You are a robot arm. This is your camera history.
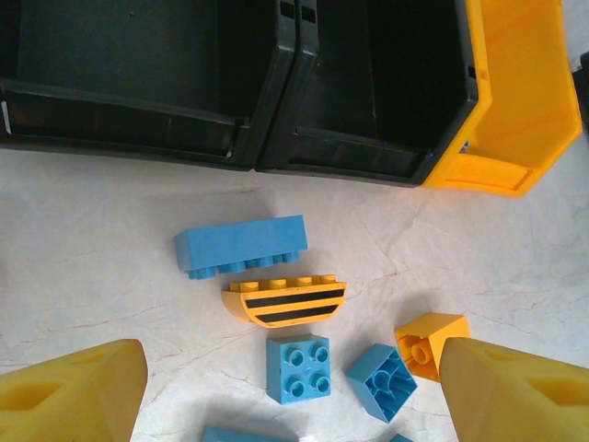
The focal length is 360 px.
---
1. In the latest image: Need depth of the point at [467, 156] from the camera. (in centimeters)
24.8 cm, roughly.
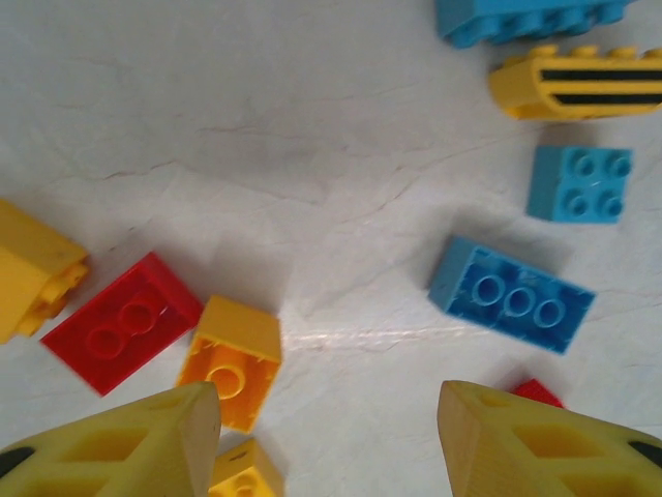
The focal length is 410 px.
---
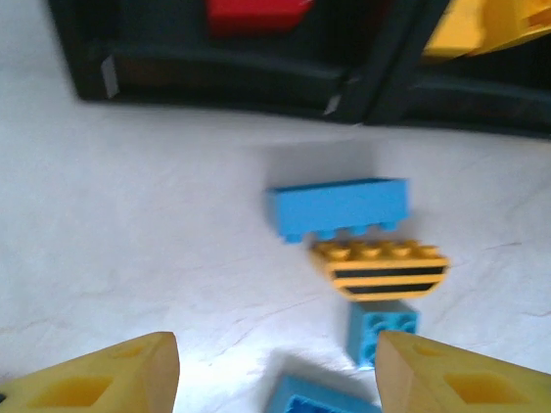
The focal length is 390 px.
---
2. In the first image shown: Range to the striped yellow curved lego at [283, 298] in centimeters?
18.6 cm or so.
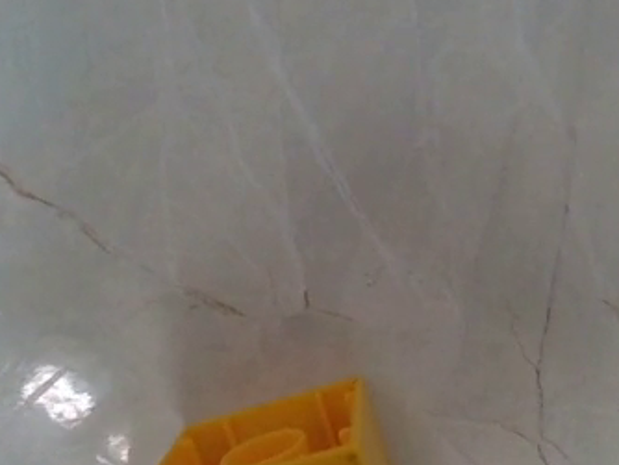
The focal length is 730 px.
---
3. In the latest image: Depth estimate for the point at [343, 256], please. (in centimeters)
Its depth is about 11.8 cm.
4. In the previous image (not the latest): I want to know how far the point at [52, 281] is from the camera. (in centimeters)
18.3 cm, roughly.
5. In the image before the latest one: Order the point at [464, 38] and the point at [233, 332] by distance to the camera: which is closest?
That's the point at [464, 38].
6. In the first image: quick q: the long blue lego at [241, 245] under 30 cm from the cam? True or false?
True.
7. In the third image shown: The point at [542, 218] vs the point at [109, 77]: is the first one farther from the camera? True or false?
True.
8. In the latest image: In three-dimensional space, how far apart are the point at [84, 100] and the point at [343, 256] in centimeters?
Somewhere around 4.8 cm.
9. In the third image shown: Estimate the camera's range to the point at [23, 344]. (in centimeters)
It's 18.3 cm away.
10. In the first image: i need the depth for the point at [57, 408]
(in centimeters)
6.0 cm or so.
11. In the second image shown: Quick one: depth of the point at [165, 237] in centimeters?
Close to 16.7 cm.
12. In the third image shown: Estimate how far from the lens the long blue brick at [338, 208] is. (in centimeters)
The camera is 17.5 cm from the long blue brick at [338, 208].
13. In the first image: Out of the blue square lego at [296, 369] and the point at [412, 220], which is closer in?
Should be the blue square lego at [296, 369].
